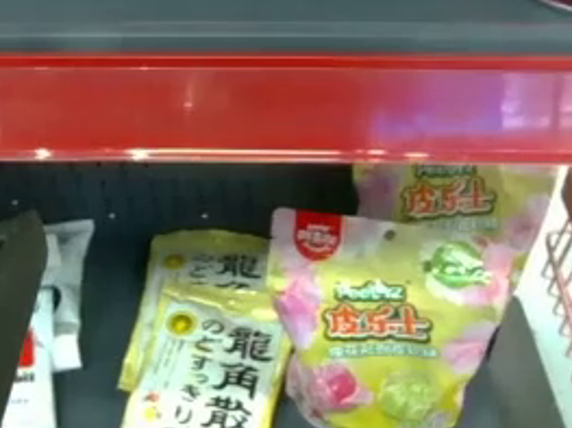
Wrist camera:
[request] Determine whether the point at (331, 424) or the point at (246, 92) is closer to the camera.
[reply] I'd say the point at (246, 92).
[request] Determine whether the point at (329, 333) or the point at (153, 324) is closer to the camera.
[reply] I'd say the point at (329, 333).
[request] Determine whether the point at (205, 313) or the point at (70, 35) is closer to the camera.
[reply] I'd say the point at (70, 35).
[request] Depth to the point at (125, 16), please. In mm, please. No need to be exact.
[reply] 277 millimeters from the camera.
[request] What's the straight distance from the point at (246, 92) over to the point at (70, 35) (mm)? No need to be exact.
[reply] approx 70 millimeters
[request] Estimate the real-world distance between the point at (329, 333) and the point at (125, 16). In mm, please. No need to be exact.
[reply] It comes to 322 millimeters.
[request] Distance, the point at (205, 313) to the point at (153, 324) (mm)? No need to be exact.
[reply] roughly 49 millimeters
